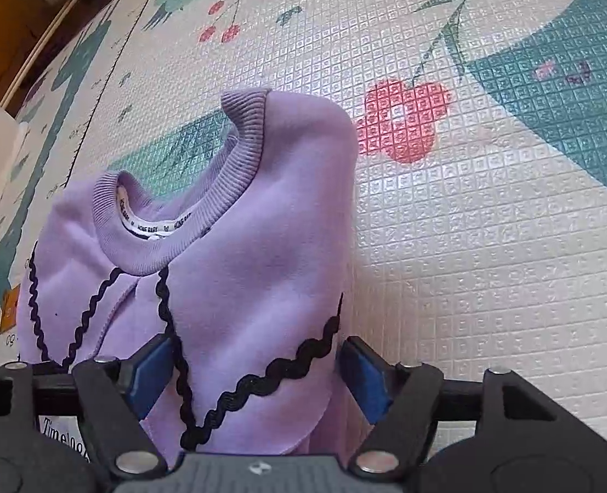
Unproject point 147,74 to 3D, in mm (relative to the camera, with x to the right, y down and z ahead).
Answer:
(-180, -205, 428)

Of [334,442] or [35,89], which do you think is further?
[35,89]

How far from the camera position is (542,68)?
0.553 ft

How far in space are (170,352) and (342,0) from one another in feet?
0.93

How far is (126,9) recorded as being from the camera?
2.218 ft

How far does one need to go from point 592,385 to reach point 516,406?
70 millimetres

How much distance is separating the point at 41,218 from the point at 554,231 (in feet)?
1.78

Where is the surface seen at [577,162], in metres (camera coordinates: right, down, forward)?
(0.120, -0.036, 0.146)

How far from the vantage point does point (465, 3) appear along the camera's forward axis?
0.21 meters

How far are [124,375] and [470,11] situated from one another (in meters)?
0.26

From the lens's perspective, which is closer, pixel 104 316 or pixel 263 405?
pixel 263 405

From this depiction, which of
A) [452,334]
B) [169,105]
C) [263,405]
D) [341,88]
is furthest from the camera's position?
[169,105]

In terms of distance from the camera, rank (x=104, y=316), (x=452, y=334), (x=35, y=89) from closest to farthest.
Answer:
(x=452, y=334) < (x=104, y=316) < (x=35, y=89)

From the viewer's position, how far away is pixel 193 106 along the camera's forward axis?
0.33 meters

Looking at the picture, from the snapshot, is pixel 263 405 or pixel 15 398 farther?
pixel 263 405

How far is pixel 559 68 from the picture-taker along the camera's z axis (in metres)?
0.16

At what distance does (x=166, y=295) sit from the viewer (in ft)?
0.48

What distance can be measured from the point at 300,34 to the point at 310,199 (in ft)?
0.73

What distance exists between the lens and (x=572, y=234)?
139 millimetres

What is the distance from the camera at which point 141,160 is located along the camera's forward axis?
34.7cm

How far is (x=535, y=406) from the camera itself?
0.239 feet

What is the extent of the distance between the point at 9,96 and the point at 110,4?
21.52 inches

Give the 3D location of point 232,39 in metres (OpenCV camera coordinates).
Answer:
(-0.062, -0.194, 0.345)
